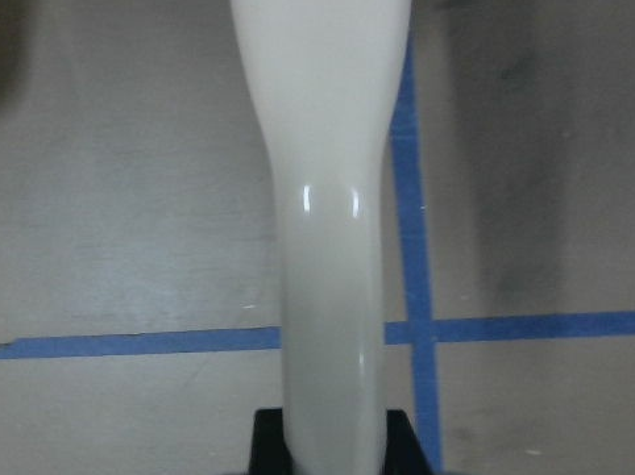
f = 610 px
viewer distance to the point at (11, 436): 0.280 m.
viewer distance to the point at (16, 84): 0.224 m.
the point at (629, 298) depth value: 0.230 m.
